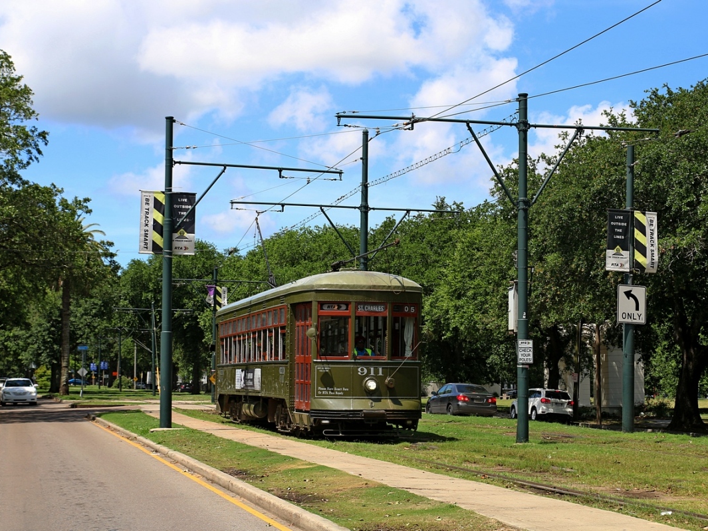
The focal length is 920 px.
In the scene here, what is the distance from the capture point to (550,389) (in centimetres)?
4279

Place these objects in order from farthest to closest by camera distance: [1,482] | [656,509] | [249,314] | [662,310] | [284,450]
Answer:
1. [662,310]
2. [249,314]
3. [284,450]
4. [1,482]
5. [656,509]

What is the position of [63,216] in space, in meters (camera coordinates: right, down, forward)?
(-12.64, -2.14, 40.16)

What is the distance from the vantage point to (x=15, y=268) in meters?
39.7

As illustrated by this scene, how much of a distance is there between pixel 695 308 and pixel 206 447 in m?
19.0

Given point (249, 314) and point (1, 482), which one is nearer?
point (1, 482)

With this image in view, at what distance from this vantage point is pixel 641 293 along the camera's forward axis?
80.8ft

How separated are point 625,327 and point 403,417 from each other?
876 centimetres

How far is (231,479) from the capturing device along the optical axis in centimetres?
1345

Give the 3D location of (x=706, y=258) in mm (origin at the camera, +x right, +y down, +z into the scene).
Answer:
(9861, -204, 25921)

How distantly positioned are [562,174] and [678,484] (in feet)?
77.7

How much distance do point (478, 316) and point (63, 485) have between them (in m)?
32.3

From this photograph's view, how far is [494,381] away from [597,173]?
47.3 metres

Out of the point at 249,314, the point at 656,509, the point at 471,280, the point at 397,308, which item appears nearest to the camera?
the point at 656,509

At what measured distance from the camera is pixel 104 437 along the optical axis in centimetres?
2495

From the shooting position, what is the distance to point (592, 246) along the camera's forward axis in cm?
2933

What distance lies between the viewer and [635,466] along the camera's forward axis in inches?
610

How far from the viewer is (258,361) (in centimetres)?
2489

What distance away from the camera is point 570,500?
11317mm

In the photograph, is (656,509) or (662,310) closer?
(656,509)

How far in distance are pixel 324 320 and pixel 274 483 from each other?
8071 mm

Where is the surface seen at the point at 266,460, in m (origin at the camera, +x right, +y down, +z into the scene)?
(-1.51, 3.39, 16.07)

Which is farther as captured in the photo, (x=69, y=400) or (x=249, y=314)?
(x=69, y=400)
